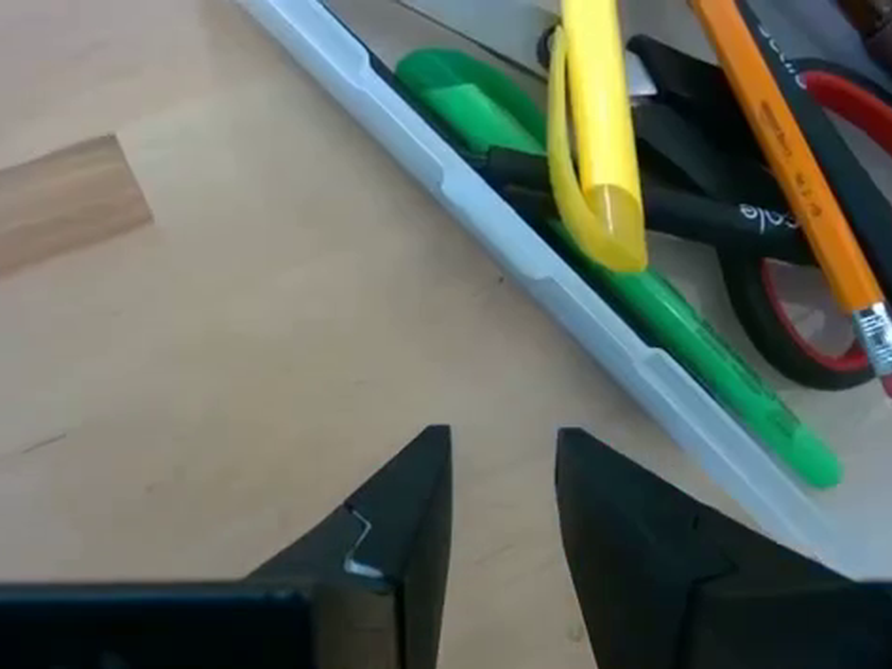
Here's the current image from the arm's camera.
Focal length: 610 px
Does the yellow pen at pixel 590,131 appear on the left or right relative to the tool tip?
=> right
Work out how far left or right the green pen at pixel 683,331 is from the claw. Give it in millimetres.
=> 43 millimetres to the right
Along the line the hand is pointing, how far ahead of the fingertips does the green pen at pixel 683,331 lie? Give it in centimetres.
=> 3.5 centimetres
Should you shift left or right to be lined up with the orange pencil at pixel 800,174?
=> right
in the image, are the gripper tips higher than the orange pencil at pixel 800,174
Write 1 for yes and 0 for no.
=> 0
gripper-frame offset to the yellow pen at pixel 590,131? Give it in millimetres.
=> 18 millimetres to the right; 54 millimetres up; 31 millimetres forward
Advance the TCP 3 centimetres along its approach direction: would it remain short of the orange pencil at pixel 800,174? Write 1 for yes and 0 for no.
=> 1
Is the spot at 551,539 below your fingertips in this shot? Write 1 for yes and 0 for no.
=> 1
